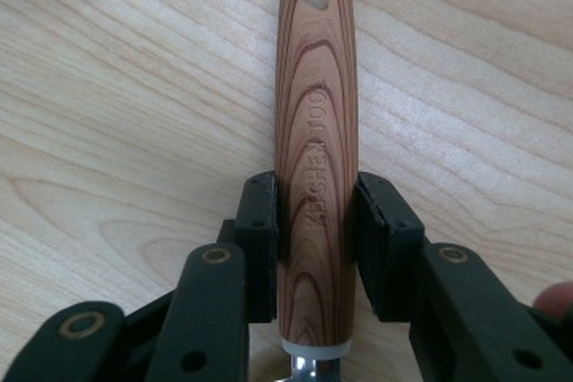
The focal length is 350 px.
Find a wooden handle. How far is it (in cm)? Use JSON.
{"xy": [315, 139], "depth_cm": 8.4}
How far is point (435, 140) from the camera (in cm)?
11.0
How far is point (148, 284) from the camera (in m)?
0.112
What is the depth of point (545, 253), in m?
0.114
